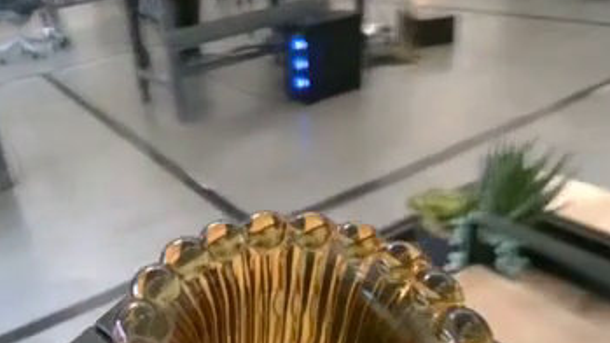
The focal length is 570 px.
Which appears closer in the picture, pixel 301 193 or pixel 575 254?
pixel 575 254

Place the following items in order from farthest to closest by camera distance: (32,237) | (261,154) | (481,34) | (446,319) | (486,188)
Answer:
(481,34) → (261,154) → (32,237) → (486,188) → (446,319)

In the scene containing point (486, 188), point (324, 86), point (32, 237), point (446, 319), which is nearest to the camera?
point (446, 319)

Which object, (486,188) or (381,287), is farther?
(486,188)

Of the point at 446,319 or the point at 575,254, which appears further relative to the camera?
the point at 575,254

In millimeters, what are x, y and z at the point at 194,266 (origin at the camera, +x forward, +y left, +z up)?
(84, 17, -14)

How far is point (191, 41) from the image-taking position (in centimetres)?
344.4

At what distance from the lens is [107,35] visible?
4968mm

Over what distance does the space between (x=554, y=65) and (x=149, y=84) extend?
109.46 inches

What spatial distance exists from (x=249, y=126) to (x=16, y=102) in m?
1.990

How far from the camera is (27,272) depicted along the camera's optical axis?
212.9 cm

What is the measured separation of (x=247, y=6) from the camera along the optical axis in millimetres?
3824

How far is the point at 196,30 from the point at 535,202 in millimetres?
3194

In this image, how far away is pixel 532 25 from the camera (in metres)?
4.860

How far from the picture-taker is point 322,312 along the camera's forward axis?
0.087m

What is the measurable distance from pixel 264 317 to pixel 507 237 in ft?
1.484

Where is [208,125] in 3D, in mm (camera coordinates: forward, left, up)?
(3445, 598, 284)

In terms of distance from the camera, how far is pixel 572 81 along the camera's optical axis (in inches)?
145.49

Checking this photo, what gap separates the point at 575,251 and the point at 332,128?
273.8 cm

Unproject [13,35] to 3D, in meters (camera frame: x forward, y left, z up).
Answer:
(4.569, 2.504, 1.175)

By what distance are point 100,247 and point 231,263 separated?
2.366m

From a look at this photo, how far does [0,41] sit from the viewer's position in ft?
14.967

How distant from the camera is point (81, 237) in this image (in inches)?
92.57
